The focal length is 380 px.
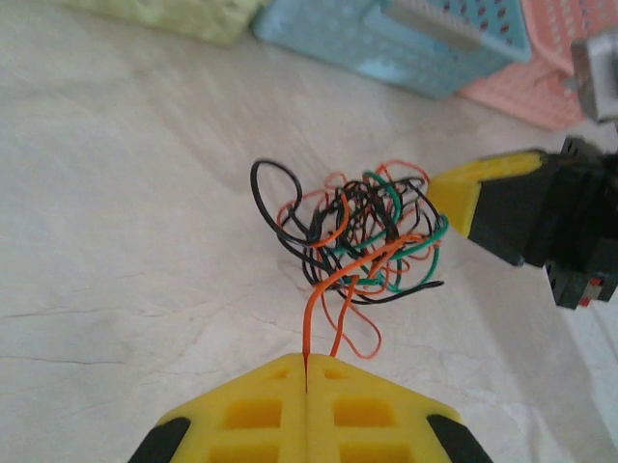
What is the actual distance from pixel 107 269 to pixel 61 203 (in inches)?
1.56

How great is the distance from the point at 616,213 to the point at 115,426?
256 millimetres

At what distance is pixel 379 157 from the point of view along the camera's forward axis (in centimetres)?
30.1

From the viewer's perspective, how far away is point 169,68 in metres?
0.230

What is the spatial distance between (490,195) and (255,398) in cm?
18.2

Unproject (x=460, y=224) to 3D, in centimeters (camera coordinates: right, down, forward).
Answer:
(9.2, -0.5, 22.1)

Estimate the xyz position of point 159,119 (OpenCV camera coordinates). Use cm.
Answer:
(-8.4, -6.6, 22.0)

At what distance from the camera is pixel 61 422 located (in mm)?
167

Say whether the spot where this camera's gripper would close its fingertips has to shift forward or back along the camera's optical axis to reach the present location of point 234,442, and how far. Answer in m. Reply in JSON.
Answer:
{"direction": "back", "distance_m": 0.034}

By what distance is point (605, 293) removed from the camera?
187 millimetres

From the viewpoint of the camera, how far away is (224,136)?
23.8 centimetres

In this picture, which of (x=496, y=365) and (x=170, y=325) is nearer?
(x=170, y=325)

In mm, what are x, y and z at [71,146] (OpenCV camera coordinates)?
(-120, -45, 194)

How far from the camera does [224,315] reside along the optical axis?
0.701 feet

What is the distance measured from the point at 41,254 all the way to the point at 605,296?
0.276 m

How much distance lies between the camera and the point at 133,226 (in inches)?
7.88

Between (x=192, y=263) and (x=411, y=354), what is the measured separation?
0.169 metres

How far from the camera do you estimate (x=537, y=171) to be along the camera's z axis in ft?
0.645

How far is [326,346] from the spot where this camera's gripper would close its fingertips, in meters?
0.154

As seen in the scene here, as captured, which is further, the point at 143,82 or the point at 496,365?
the point at 496,365

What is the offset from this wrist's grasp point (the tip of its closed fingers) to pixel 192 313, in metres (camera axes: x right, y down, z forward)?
(-0.061, 0.008, 0.113)

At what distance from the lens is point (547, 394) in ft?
1.119

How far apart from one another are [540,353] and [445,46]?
0.932 ft

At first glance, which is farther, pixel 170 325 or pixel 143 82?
pixel 143 82

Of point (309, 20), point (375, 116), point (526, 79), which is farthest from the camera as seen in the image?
point (526, 79)

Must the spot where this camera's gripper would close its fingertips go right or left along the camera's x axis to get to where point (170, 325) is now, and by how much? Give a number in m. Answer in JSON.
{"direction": "left", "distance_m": 0.071}

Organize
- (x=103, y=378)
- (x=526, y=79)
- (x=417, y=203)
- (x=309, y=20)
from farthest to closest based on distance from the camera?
1. (x=526, y=79)
2. (x=417, y=203)
3. (x=309, y=20)
4. (x=103, y=378)
